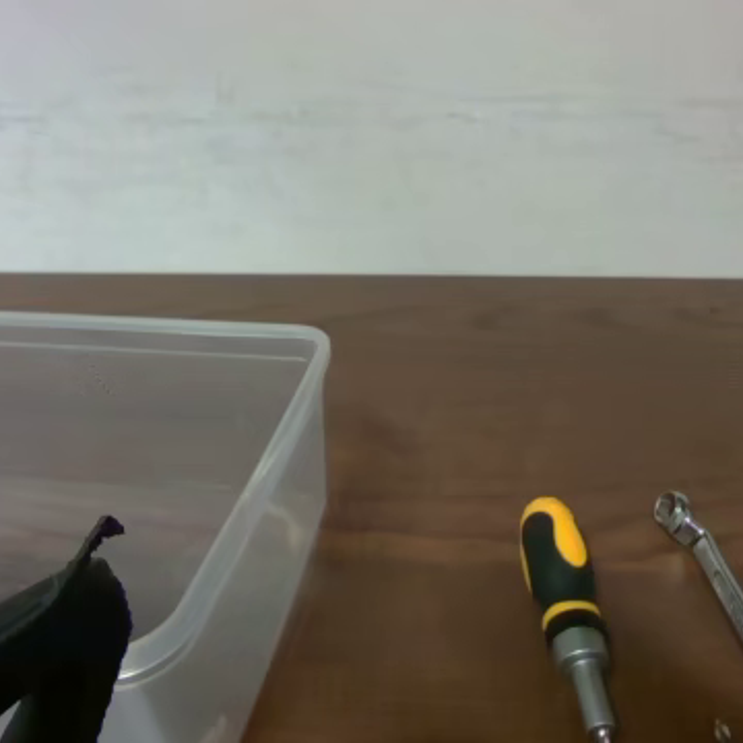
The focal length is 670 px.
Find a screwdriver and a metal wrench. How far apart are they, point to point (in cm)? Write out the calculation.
Screwdriver: at (554, 550), depth ~ 28.9 cm
Metal wrench: at (673, 514), depth ~ 33.9 cm
Offset in the image plane ~ 6.9 cm
Depth offset = 33.9 - 28.9 = 5.0 cm
Distance = sqrt(offset in the image plane**2 + depth offset**2) = sqrt(6.9**2 + 5.0**2) = 8.5 cm
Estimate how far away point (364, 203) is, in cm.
58.8
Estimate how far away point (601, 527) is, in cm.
34.0
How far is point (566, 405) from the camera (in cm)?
43.4
